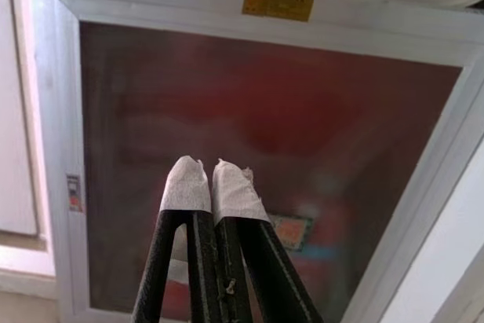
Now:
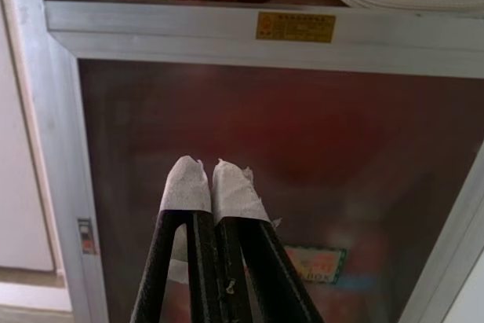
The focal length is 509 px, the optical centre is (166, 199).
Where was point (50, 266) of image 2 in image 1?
[34, 229]
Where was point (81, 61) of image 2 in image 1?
[83, 24]
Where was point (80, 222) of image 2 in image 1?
[69, 179]
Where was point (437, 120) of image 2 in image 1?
[398, 100]
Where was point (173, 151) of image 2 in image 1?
[162, 115]
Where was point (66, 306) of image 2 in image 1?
[47, 271]
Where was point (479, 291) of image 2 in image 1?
[428, 261]
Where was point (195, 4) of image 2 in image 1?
out of view
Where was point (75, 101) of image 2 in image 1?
[74, 62]
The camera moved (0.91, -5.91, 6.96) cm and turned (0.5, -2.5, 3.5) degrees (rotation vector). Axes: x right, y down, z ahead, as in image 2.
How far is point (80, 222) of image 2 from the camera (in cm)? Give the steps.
Same point in image 1: (69, 179)
Lens distortion: small
Without the rotation = (69, 179) rotated by (-0.5, 2.5, -3.5) degrees = (91, 189)
Disparity in y = 189 − 222 = -33 px
Pixels from centre = 189 − 199 = -10 px
Depth = (focal length × move down − pixels from centre × move ahead) / disparity = (509 × (-5.91) − (-10) × 6.96) / (-33) = (-3008.19 − (-69.6)) / (-33) = -2938.59 / (-33) = 89.0 cm
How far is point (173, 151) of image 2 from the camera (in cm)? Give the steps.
Same point in image 1: (162, 115)
Lens distortion: small
Without the rotation = (162, 115) rotated by (-0.5, 2.5, -3.5) degrees = (179, 119)
Disparity in y = 119 − 151 = -32 px
Pixels from centre = 119 − 199 = -80 px
Depth = (focal length × move down − pixels from centre × move ahead) / disparity = (509 × (-5.91) − (-80) × 6.96) / (-32) = (-3008.19 − (-556.8)) / (-32) = -2451.39 / (-32) = 76.6 cm
